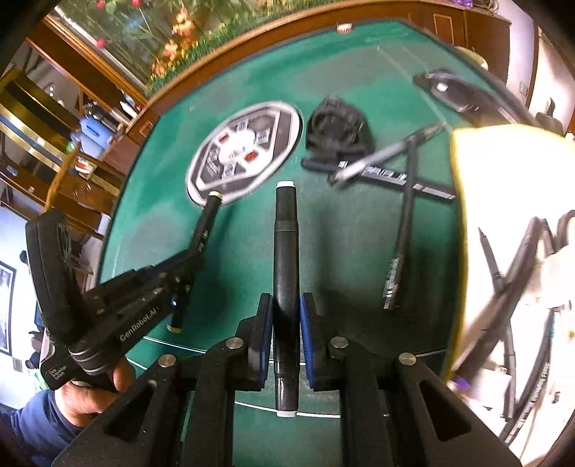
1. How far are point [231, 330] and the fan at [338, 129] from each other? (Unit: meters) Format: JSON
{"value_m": 0.200}
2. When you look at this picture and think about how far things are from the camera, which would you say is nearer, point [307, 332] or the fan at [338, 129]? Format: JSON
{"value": "point [307, 332]"}
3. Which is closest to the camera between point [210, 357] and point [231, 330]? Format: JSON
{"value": "point [210, 357]"}
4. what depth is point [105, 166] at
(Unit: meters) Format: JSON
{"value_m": 0.879}
